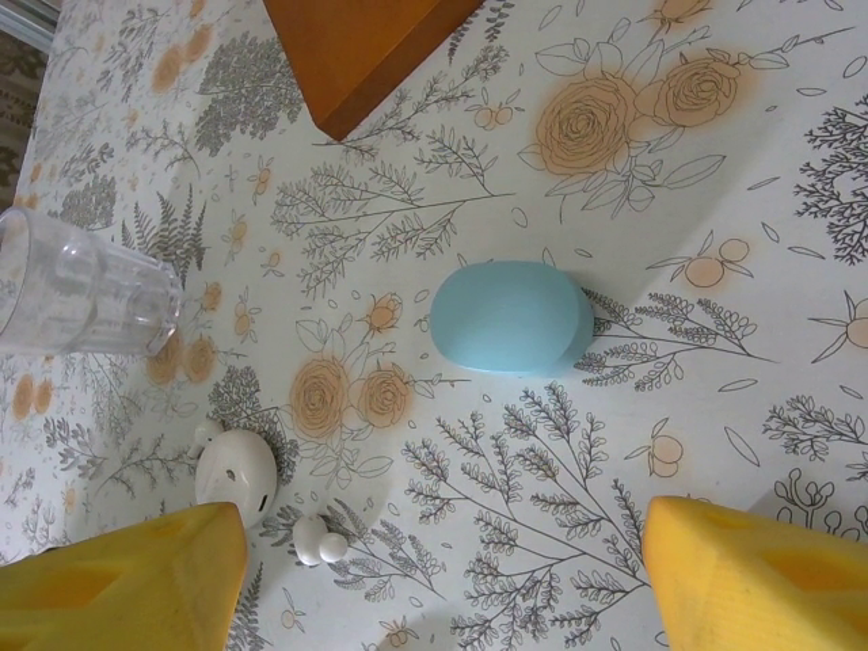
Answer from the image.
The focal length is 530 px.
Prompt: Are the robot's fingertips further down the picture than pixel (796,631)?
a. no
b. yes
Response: a.

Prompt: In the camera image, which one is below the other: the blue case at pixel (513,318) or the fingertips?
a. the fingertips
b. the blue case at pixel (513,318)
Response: a.

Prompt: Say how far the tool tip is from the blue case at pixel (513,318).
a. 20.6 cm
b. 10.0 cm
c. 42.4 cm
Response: b.

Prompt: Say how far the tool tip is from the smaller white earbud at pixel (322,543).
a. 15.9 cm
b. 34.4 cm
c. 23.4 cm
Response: a.

